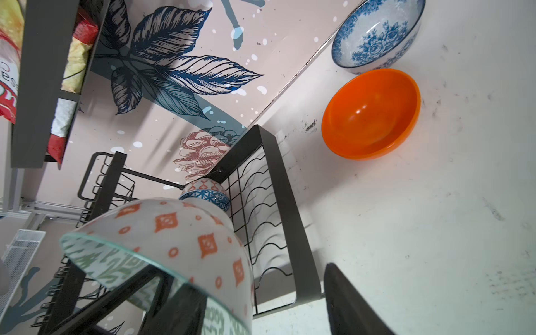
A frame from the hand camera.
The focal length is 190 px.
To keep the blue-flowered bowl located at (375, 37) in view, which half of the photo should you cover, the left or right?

left

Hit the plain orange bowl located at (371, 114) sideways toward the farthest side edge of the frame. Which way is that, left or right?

left

